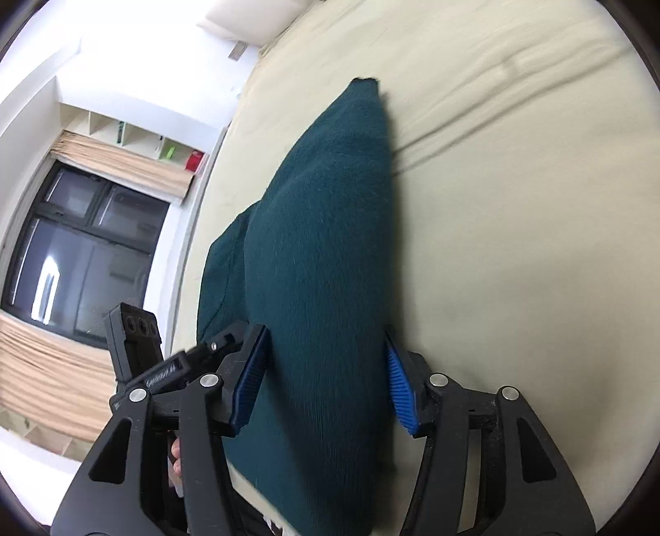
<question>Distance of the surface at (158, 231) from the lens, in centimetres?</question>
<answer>252.1 cm</answer>
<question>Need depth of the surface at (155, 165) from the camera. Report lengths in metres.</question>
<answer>2.238 m</answer>
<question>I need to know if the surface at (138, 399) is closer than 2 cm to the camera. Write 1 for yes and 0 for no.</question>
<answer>0</answer>
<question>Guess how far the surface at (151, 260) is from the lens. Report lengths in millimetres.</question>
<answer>2446 mm</answer>
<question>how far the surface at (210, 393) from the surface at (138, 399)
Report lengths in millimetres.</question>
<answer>26 mm</answer>
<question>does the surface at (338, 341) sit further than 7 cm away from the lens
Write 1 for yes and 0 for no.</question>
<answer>1</answer>
